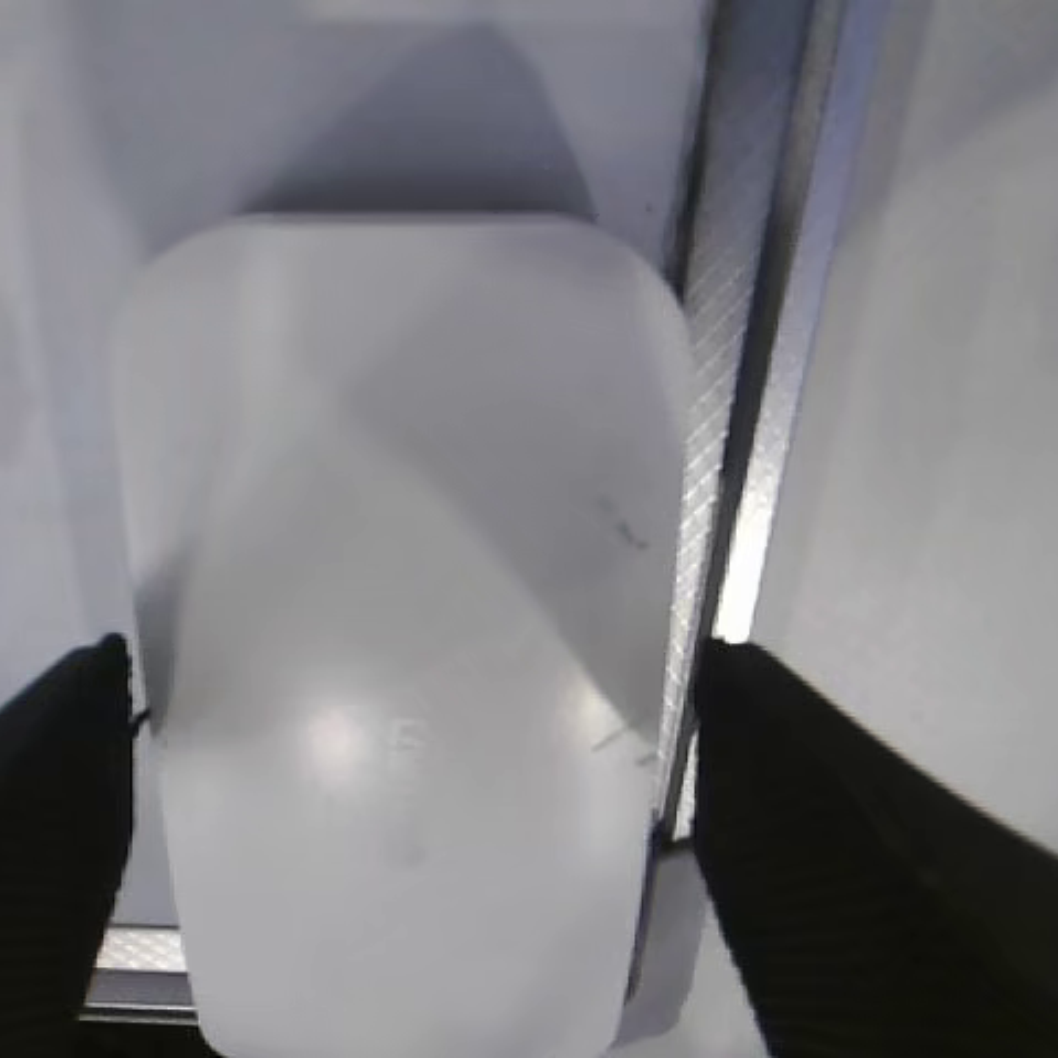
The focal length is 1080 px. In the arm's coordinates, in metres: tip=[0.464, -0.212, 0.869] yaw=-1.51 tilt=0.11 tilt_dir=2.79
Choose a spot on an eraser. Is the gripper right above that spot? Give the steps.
Eraser: at (402, 618)
Where the gripper would land: (410, 679)
Error right in the image: about -0.002 m
Error up in the image: about 0.008 m
Image right, in the arm's axes = (cos(yaw), sin(yaw)) = (cos(-1.51), sin(-1.51)) = (0.061, -0.998)
Image up, in the arm's axes = (-sin(yaw), cos(yaw)) = (0.998, 0.061)
Move = error right * image right + error up * image up = -0.002 * (0.061, -0.998) + 0.008 * (0.998, 0.061) = (0.008, 0.002) m
Target = tip + move = (0.464, -0.212) + (0.008, 0.002) = (0.472, -0.210) m
Length of the move = sqrt(0.008^2 + 0.002^2) = 0.008 m
Lined up (within 0.02 m)? 0.008 < 0.02, so yes
